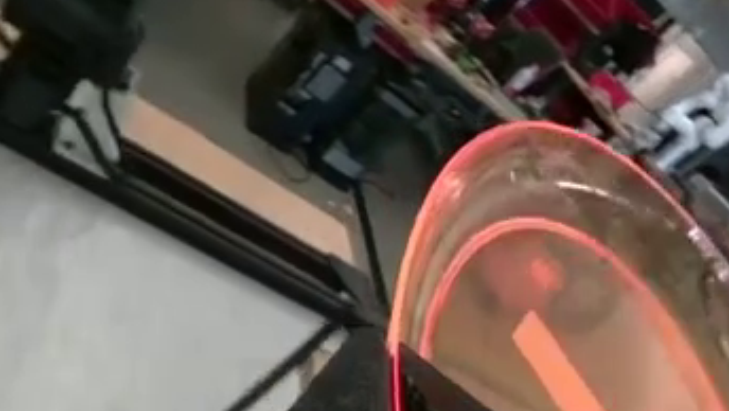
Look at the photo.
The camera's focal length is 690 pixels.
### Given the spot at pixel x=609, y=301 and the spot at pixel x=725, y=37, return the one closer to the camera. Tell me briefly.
The spot at pixel x=609, y=301 is in front.

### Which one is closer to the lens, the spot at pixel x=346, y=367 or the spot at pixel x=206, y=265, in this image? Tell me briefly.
The spot at pixel x=346, y=367 is closer.

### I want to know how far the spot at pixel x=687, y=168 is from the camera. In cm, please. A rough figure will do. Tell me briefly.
Roughly 335 centimetres.

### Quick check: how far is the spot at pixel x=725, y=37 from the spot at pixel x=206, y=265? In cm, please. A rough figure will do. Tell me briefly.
About 517 centimetres apart.

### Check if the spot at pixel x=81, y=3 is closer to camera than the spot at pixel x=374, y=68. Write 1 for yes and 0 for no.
1

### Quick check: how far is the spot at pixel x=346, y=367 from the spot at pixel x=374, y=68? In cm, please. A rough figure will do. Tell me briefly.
~274 centimetres

